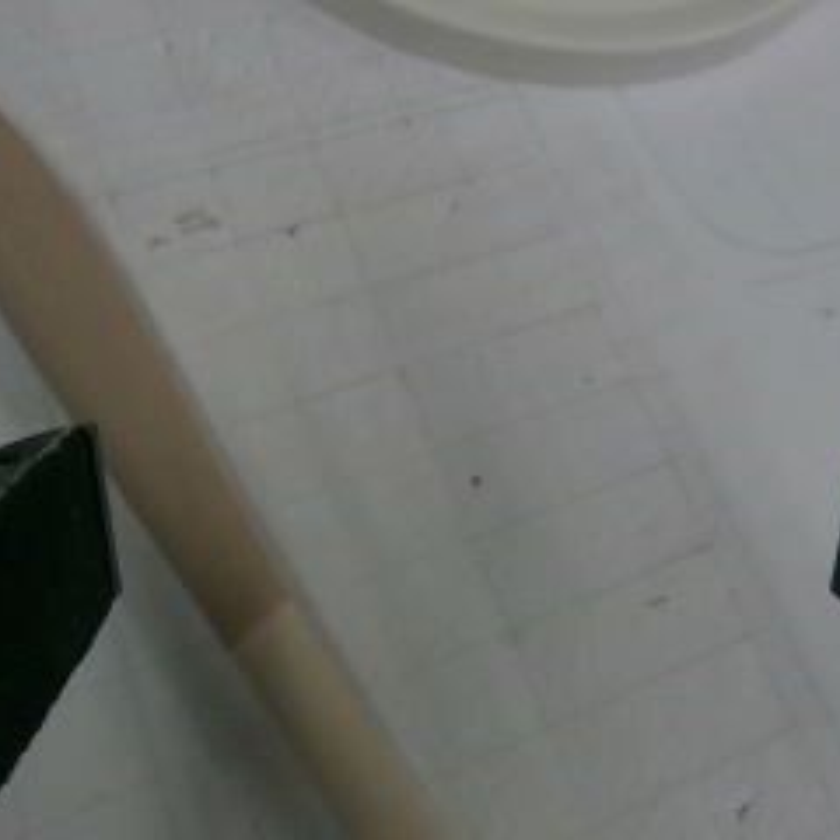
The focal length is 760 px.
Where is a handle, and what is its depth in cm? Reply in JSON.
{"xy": [29, 243], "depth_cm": 14.5}
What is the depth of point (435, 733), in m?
0.14
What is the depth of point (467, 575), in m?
0.15
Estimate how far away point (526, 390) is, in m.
0.17
